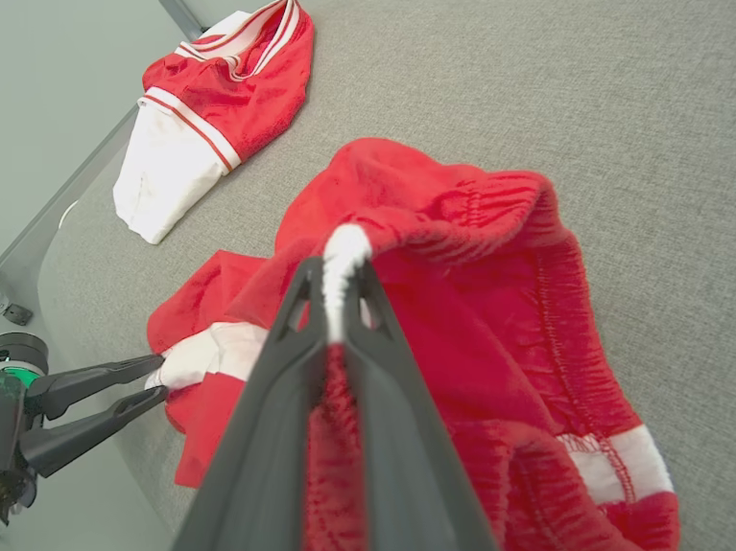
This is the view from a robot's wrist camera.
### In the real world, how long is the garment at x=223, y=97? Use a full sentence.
The longest measurement of the garment at x=223, y=97 is around 22.5 cm.

